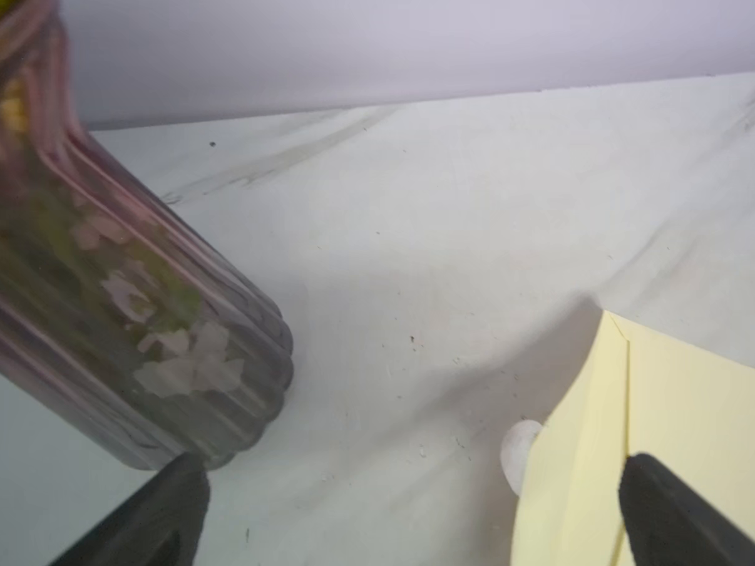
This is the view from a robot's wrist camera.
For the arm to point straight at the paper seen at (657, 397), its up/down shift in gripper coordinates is 0.099 m down.
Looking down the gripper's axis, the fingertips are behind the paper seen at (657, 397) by 0.117 m.
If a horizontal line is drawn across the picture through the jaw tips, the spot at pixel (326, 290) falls above it.
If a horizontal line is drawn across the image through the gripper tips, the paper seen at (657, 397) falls above it.
